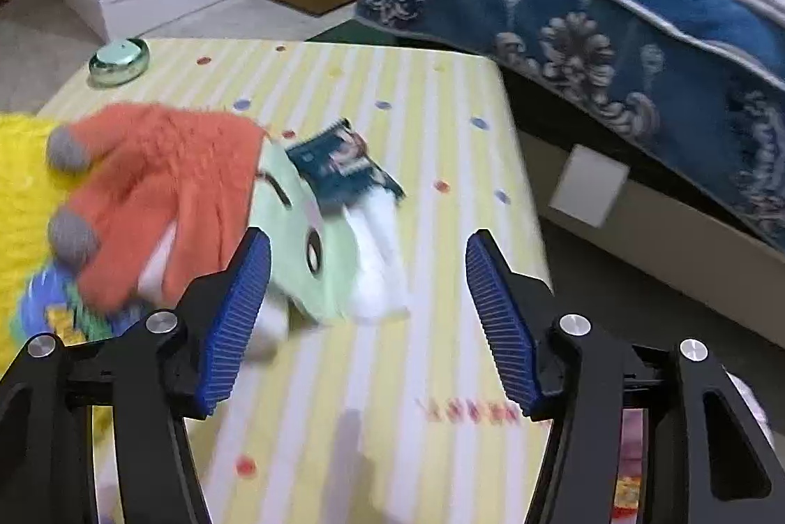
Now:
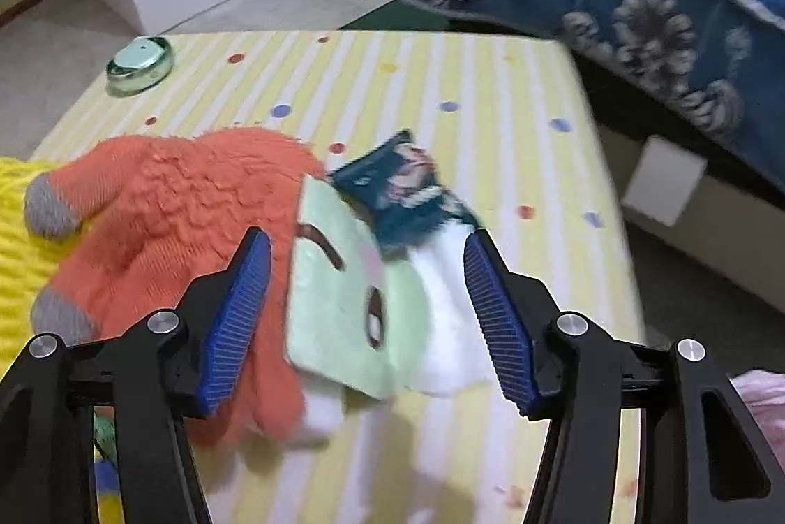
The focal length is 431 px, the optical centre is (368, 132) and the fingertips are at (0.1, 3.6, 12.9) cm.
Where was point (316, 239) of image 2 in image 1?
[271, 183]
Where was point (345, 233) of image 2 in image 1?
[292, 186]
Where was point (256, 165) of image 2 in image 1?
[226, 126]
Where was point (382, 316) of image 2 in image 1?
[319, 252]
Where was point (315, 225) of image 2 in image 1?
[270, 173]
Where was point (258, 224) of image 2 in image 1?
[227, 167]
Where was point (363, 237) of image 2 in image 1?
[306, 193]
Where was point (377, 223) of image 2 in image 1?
[318, 187]
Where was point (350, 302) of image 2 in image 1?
[295, 235]
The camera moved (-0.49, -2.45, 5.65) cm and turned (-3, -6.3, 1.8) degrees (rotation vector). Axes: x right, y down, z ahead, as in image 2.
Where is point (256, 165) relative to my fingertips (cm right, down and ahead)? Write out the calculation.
Match in image 1: (226, 126)
Lens distortion: small
Without the rotation = (226, 126) rotated by (3, 6.3, -1.8) degrees = (276, 107)
Disparity in y = 107 − 165 = -58 px
Pixels from centre = 107 − 132 = -25 px
Depth = (focal length × move down − pixels from centre × move ahead) / disparity = (431 × (-2.45) − (-25) × 5.65) / (-58) = (-1055.95 − (-141.25)) / (-58) = -914.7 / (-58) = 15.8 cm
Right of the camera = (x − centre x) × depth / focal length = (256 − 368) × 15.8 / 431 = -4.1 cm
Down from the camera = (y − centre y) × depth / focal length = (165 − 132) × 15.8 / 431 = 1.2 cm
From the fingertips = (right, down, depth) − fingertips = (-4.1, 1.2, 15.8) − (0.1, 3.6, 12.9) = (-4.2, -2.4, 2.9) cm
Is that point where the fingertips would close? no
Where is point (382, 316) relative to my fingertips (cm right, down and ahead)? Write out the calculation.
Match in image 1: (319, 252)
Lens distortion: too large to triangulate
Depth ≈ 17.1 cm
Right of the camera ≈ 0.6 cm
Down from the camera ≈ 7.8 cm
From the fingertips = (right, down, depth) − fingertips = (0.6, 7.8, 17.1) − (0.1, 3.6, 12.9) = (0.5, 4.2, 4.2) cm
Is that point where the fingertips would close? no
